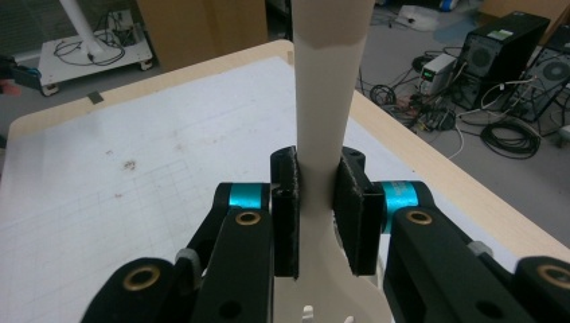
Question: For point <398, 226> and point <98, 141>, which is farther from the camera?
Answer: Point <98, 141>

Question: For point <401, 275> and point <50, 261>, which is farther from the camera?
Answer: Point <50, 261>

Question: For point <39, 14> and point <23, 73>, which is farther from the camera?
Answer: Point <39, 14>

